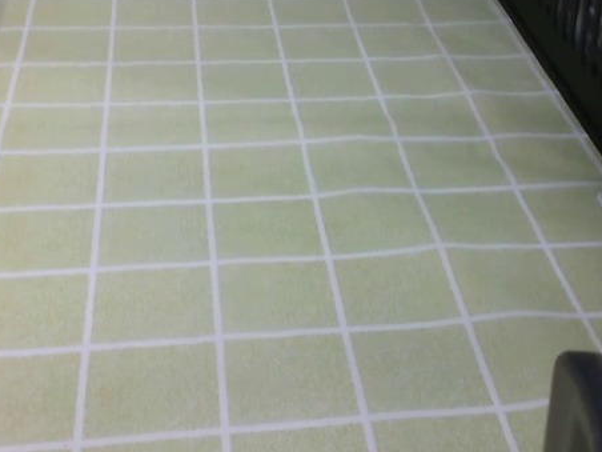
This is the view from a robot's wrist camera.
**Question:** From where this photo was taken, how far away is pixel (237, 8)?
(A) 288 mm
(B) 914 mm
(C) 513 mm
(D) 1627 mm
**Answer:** C

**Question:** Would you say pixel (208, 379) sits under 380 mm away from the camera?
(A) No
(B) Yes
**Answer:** B

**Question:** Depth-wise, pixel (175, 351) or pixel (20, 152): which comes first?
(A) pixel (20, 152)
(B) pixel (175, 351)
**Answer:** B

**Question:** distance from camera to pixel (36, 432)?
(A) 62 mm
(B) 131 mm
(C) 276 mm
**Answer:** C

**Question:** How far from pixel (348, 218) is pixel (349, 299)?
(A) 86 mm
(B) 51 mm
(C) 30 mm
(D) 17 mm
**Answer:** B

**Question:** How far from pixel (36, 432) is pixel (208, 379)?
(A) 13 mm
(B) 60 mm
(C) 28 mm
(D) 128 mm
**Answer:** B

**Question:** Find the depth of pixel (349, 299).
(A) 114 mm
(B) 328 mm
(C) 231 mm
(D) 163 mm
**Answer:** B

